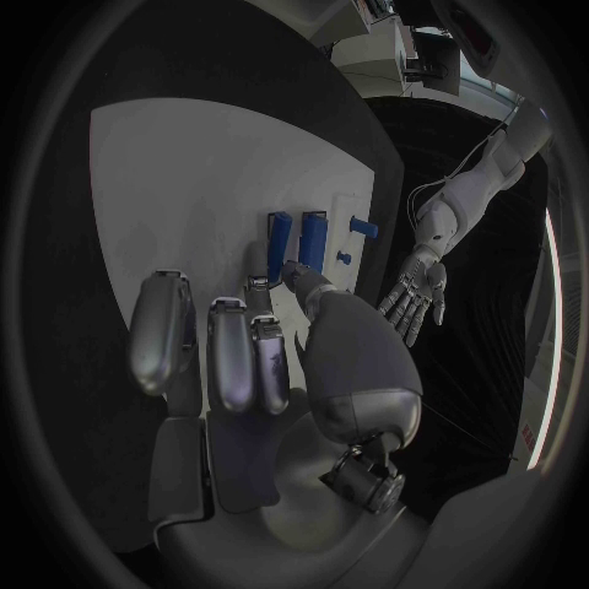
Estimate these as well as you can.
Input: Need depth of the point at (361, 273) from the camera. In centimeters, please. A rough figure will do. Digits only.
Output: 38
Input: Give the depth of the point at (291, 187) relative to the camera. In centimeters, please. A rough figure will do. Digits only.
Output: 15
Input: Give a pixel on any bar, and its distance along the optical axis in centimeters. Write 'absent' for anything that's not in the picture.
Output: (279, 231), 13 cm
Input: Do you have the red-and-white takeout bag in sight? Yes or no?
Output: No
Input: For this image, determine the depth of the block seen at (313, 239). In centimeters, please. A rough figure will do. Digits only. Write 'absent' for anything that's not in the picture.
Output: 15
